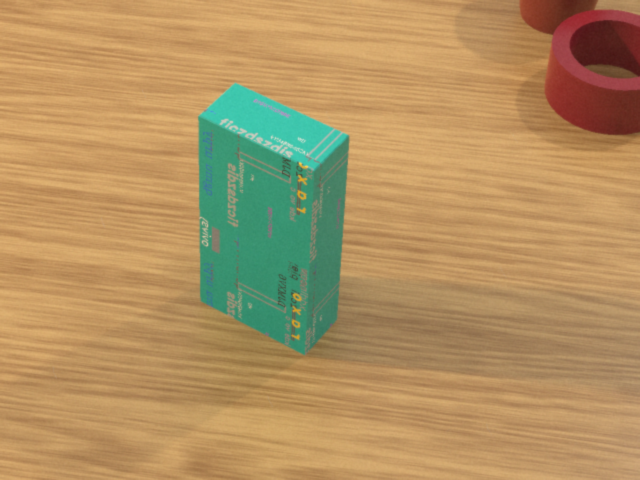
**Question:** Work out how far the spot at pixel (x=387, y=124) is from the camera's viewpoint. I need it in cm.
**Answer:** 146 cm.

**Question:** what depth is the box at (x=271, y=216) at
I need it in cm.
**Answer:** 121 cm.

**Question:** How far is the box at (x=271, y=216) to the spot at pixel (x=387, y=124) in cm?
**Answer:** 28 cm.

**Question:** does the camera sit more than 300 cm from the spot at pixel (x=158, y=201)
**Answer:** No.

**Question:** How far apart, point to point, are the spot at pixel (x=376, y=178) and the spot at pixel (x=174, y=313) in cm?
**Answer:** 21 cm.

